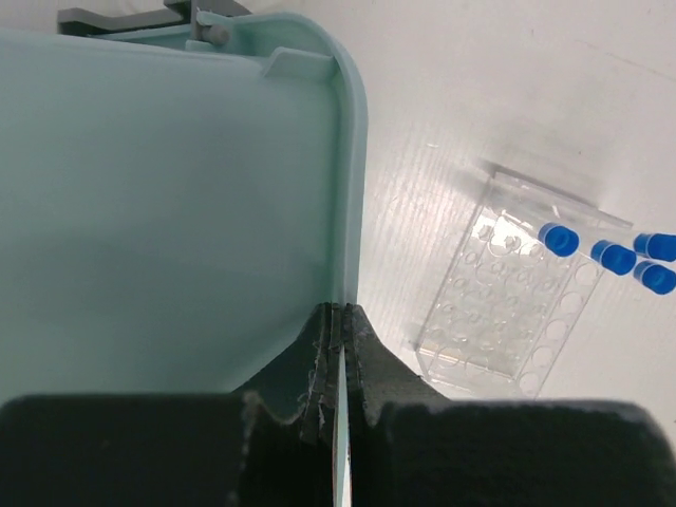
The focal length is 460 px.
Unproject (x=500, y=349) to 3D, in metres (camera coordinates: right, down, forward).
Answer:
(0.112, 0.066, 0.314)

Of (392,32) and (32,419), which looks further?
(392,32)

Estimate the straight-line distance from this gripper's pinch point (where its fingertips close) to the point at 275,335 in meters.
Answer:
0.032

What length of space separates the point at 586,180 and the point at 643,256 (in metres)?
0.083

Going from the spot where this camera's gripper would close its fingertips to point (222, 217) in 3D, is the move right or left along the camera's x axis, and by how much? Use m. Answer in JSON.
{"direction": "left", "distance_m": 0.042}

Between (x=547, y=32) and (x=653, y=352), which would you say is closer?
(x=547, y=32)

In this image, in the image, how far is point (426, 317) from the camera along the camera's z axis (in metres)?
0.306

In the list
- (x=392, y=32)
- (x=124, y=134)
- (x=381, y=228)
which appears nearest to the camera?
(x=124, y=134)

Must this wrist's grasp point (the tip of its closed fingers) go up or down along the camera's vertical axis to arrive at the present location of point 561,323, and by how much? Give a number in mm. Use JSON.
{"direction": "down", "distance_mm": 28}

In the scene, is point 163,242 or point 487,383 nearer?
point 163,242

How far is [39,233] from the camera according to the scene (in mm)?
163

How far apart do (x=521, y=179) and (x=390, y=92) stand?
3.82 inches

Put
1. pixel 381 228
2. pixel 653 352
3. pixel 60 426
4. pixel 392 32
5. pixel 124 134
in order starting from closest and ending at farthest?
pixel 60 426
pixel 124 134
pixel 392 32
pixel 381 228
pixel 653 352

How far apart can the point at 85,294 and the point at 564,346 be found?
29.5 centimetres

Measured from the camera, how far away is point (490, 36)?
0.850 ft

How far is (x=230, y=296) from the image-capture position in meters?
0.165

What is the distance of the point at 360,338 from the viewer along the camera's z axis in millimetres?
108

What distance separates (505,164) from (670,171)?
0.107m

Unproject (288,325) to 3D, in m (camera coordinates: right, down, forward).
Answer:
(-0.018, 0.026, 0.167)

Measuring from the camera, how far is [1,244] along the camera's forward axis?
0.166m

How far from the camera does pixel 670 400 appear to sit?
0.330 meters

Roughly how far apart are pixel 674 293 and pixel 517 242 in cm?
12.1

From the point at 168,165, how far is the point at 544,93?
0.727 feet

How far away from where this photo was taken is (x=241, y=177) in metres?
0.155

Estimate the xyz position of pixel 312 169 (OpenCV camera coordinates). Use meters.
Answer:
(-0.008, -0.028, 0.152)

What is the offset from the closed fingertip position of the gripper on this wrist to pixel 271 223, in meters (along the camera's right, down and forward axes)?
(-0.025, -0.030, 0.009)

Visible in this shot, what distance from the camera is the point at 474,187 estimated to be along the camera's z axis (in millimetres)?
282
